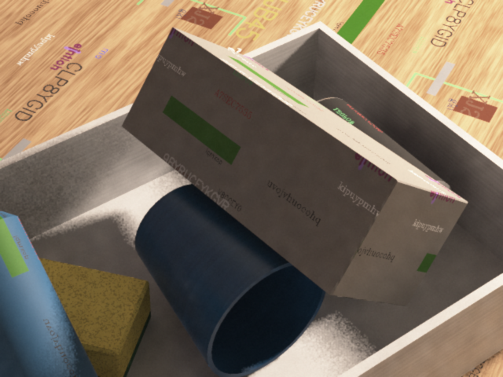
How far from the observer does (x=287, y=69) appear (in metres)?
0.826

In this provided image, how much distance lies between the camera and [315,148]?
0.621 meters

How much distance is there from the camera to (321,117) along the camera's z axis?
0.666 metres

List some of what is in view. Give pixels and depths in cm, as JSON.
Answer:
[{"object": "cup", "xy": [217, 275], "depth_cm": 63.6}]

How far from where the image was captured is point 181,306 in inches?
25.78

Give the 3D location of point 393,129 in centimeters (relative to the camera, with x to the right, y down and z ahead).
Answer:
(10.1, -4.2, 79.7)

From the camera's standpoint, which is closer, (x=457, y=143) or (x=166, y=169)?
(x=457, y=143)

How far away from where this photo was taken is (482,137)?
0.851 m

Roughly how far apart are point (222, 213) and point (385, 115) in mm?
182

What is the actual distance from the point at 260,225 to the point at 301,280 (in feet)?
0.221

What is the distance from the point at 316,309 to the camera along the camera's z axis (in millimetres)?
687

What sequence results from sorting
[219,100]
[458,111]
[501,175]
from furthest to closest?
[458,111] > [501,175] > [219,100]

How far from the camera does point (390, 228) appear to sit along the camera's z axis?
0.604 m

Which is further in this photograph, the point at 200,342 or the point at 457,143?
the point at 457,143

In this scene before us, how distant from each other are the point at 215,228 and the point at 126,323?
0.256ft

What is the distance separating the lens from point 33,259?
610mm

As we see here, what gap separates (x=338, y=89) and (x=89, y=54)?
0.215 metres

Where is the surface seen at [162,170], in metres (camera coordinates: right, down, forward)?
(-0.064, -0.013, 0.805)
